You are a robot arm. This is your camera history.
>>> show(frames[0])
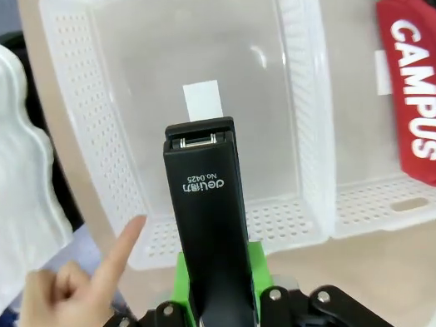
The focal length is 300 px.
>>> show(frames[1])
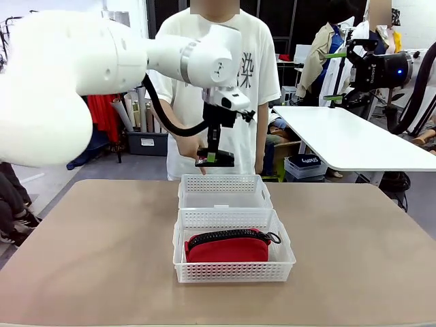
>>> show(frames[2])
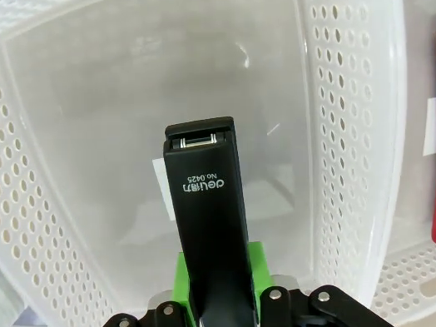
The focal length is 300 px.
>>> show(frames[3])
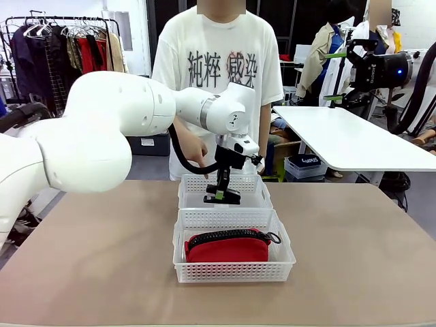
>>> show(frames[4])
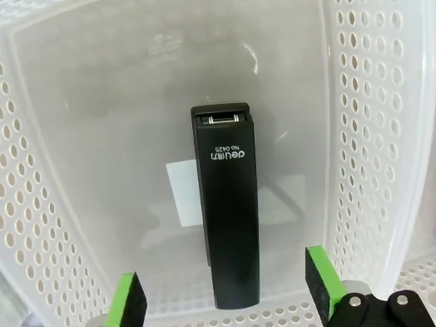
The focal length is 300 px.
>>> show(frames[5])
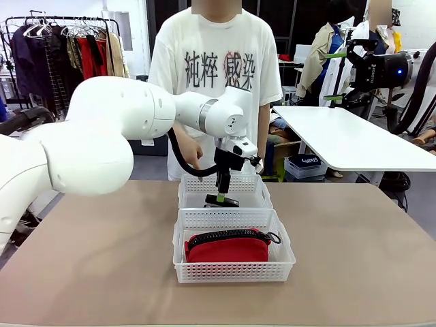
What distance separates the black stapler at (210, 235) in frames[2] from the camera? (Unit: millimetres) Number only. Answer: 115
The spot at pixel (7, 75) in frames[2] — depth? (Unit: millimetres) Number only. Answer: 152
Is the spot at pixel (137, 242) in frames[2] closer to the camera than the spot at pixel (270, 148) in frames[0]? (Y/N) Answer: Y
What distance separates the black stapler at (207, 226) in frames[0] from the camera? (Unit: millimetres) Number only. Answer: 114
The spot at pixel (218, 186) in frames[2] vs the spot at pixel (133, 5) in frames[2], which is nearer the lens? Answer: spot at pixel (218, 186) in frames[2]
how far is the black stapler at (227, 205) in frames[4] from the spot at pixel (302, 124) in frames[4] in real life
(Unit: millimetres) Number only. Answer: 71
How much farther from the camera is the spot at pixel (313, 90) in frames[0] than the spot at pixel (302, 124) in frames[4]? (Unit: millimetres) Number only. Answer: 61
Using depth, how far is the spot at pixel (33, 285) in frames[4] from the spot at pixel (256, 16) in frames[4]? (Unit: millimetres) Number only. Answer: 196
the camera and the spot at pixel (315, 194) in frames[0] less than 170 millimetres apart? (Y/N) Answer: N
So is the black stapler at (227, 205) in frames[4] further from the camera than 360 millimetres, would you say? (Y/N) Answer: N
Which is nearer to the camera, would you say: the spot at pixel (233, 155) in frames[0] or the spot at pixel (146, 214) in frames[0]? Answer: spot at pixel (233, 155) in frames[0]
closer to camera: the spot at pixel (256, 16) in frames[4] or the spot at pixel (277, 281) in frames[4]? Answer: spot at pixel (256, 16) in frames[4]
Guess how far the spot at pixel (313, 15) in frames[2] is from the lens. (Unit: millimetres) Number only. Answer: 146
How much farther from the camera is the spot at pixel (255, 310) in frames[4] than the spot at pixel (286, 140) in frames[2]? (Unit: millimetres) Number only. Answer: 54
